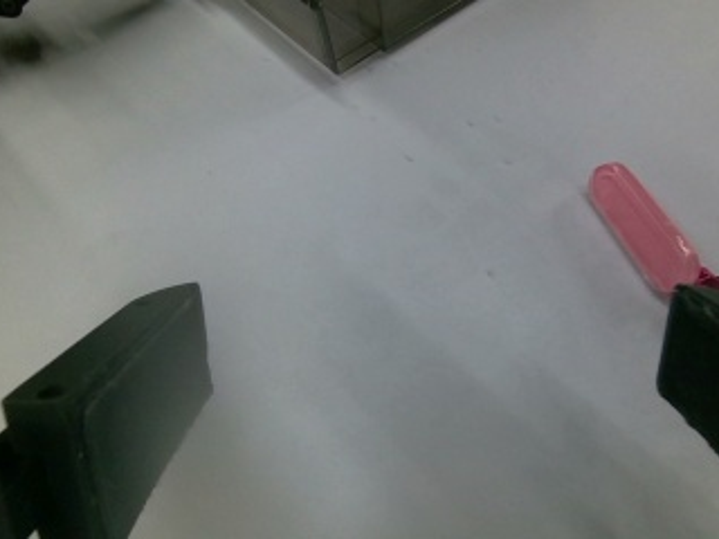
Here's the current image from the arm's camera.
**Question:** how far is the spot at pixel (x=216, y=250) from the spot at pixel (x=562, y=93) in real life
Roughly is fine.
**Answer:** approx. 14 centimetres

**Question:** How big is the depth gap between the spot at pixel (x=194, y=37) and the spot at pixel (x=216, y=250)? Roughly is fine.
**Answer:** approx. 6 centimetres

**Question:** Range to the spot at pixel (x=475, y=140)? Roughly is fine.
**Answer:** approx. 17 centimetres

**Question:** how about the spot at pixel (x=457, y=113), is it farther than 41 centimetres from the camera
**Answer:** nope

